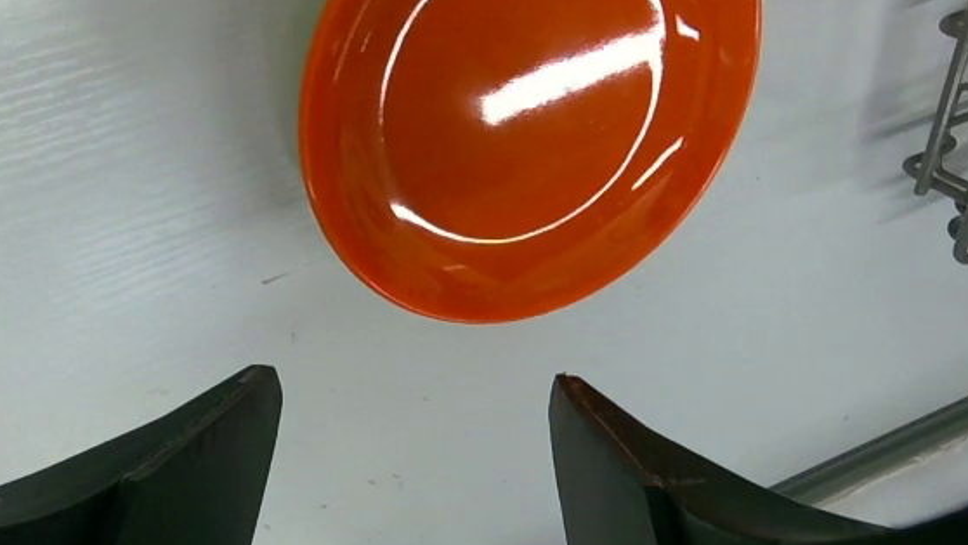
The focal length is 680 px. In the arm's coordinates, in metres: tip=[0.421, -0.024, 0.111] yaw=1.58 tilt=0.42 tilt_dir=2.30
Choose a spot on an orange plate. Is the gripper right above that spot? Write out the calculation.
Orange plate: at (531, 66)
Where the gripper would land: (342, 233)
Gap right in the picture ≈ 0.065 m
Gap up in the picture ≈ 0.040 m
Picture right, in the arm's axes = (cos(yaw), sin(yaw)) = (cos(1.58), sin(1.58)) = (-0.009, 1.000)
Picture up, in the arm's axes = (-sin(yaw), cos(yaw)) = (-1.000, -0.009)
Move = gap right × picture right + gap up × picture up = 0.065 × (-0.009, 1.000) + 0.040 × (-1.000, -0.009) = (-0.041, 0.065) m
Goal = tip + move = (0.421, -0.024) + (-0.041, 0.065) = (0.380, 0.041) m
Length of the move = √((-0.041)² + 0.065²) = 0.077 m
Lined up (within 0.02 m)? 0.077 ≥ 0.02, so no
